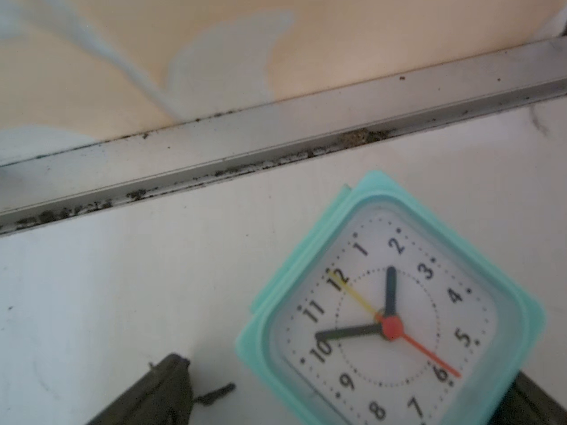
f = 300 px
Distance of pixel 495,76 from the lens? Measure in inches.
5.0 in
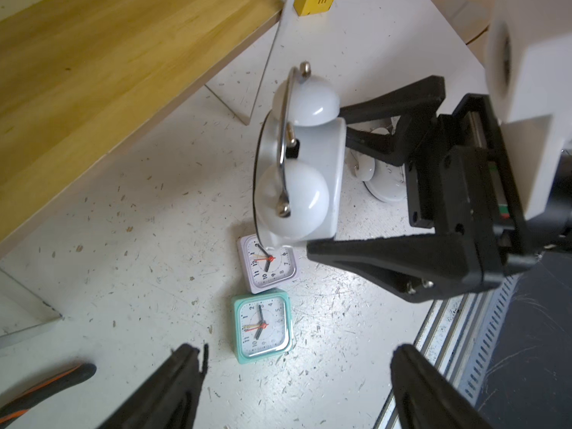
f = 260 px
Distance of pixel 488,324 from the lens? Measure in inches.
15.4 in
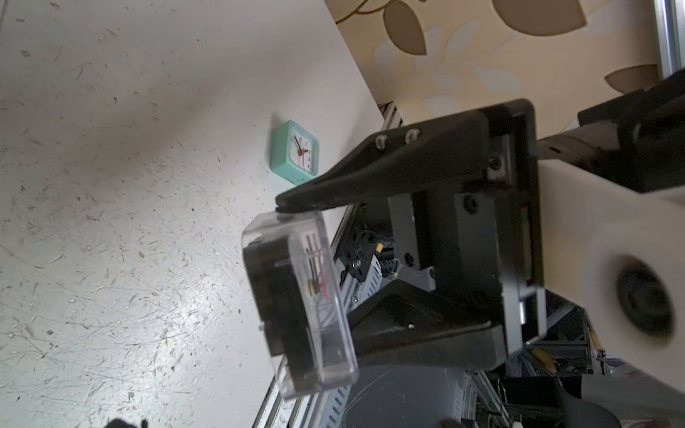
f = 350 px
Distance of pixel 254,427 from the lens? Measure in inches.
13.0 in
